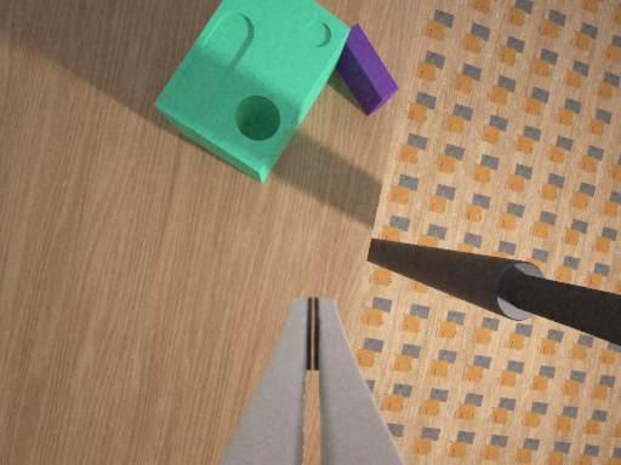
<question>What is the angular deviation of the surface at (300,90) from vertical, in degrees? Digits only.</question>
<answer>90</answer>
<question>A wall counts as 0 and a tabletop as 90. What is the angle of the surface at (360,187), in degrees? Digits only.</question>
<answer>90</answer>
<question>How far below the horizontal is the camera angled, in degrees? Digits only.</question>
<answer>82</answer>
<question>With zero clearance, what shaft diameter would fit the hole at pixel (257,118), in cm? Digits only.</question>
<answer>4.6</answer>
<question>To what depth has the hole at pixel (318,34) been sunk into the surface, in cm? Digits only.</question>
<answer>0.3</answer>
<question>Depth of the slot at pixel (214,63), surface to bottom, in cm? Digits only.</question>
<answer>0.4</answer>
